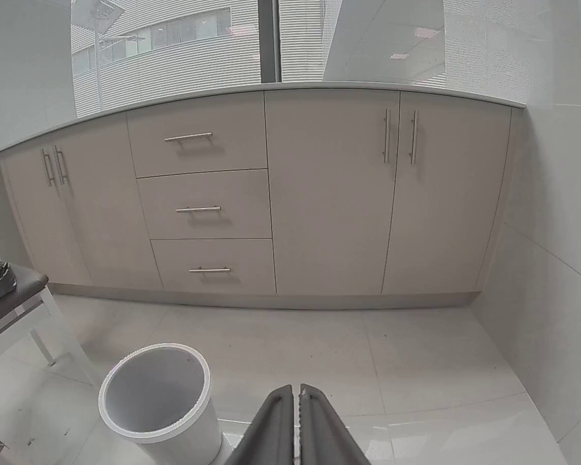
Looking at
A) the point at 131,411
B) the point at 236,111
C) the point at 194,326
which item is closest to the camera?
the point at 131,411

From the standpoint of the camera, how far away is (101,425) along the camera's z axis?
1.716 feet

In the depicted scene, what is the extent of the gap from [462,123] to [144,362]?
3.434 feet

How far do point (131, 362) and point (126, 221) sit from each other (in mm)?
553

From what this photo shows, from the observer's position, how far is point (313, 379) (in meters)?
0.72

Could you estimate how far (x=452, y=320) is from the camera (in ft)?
2.98

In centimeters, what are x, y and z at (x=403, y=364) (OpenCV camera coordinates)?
(36.1, 41.4, 74.3)

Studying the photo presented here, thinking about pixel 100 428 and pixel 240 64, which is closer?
pixel 100 428

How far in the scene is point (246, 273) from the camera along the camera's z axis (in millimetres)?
910

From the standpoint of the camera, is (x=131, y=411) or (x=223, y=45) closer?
(x=131, y=411)

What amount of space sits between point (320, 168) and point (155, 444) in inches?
29.97

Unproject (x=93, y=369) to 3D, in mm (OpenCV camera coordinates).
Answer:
(-530, 359, 548)

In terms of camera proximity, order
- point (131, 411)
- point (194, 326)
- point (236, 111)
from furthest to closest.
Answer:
point (194, 326) > point (236, 111) > point (131, 411)

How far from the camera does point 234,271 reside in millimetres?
913

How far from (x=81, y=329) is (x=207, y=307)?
563 millimetres

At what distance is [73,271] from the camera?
0.97 meters

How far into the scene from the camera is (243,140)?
2.425ft

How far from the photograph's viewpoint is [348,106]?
684 millimetres

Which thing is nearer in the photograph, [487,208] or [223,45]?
[487,208]

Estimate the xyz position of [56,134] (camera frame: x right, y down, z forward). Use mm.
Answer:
(-860, -375, 747)

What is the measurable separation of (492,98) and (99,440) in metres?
1.46

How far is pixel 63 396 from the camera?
58.2cm

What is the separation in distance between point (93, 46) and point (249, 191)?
1.34 meters
